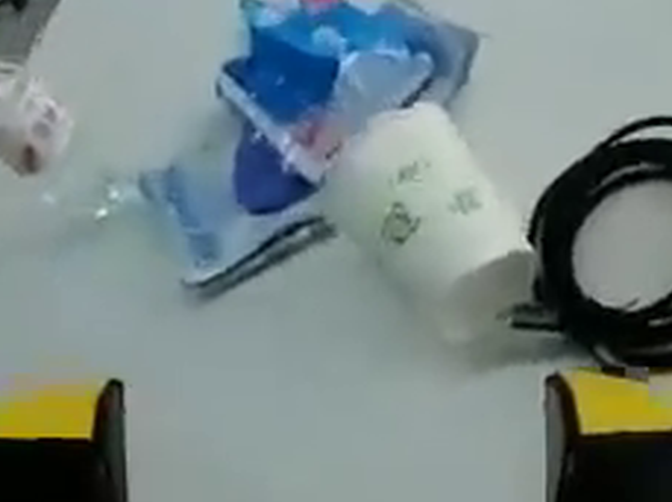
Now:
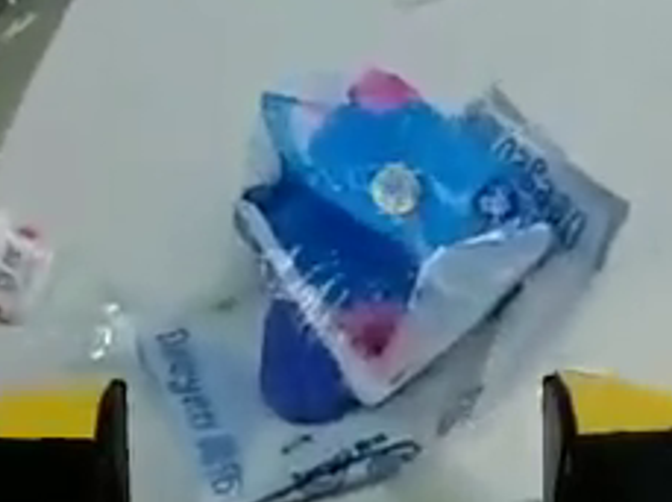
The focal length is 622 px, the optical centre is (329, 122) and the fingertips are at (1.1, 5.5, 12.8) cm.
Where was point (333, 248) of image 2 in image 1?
[287, 82]
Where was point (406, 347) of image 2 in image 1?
[335, 133]
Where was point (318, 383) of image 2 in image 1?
[277, 180]
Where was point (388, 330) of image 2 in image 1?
[320, 125]
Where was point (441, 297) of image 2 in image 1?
[359, 98]
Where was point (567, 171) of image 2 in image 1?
[445, 26]
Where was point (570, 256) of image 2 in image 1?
[446, 77]
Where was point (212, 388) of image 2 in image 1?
[196, 204]
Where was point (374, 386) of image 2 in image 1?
[316, 164]
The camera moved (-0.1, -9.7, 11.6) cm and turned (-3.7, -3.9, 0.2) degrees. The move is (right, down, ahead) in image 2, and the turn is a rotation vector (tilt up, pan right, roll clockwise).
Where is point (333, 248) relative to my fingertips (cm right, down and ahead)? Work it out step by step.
Same point in image 1: (287, 82)
Lens distortion: small
With the camera's turn undone = (287, 82) rotated by (3.7, 3.9, -0.2) degrees = (329, 42)
Shift in y = 42 - 248 = -206 px
Pixels from centre = 42 - 122 = -80 px
Depth = (focal length * move down - pixels from centre * move ahead) / shift = (622 * (-9.7) - (-80) * 11.6) / (-206) = (-6033.4 - (-928)) / (-206) = -5105.4 / (-206) = 24.8 cm
Right of the camera = (x - centre x) * depth / focal length = (333 - 329) * 24.8 / 622 = 0.2 cm
Down from the camera = (y - centre y) * depth / focal length = (248 - 122) * 24.8 / 622 = 5.0 cm
Offset = (right, down, depth) - fingertips = (0.2, 5.0, 24.8) - (1.1, 5.5, 12.8) = (-0.9, -0.5, 12.0) cm
If I closed now, would that point be between the fingertips? no
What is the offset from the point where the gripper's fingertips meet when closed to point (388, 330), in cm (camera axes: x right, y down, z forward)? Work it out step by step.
Same point in image 1: (320, 125)
Lens distortion: small
With the camera's turn undone = (320, 125) rotated by (3.7, 3.9, -0.2) degrees = (362, 85)
Shift in y = 85 - 330 = -245 px
Pixels from centre = 85 - 122 = -37 px
Depth = (focal length * move down - pixels from centre * move ahead) / shift = (622 * (-9.7) - (-37) * 11.6) / (-245) = (-6033.4 - (-429.2)) / (-245) = -5604.2 / (-245) = 22.9 cm
Right of the camera ~ 2.3 cm
Down from the camera ~ 8.0 cm
Offset = (right, down, depth) - fingertips = (2.3, 8.0, 22.9) - (1.1, 5.5, 12.8) = (1.2, 2.5, 10.1) cm
If I closed now, would that point be between the fingertips? no
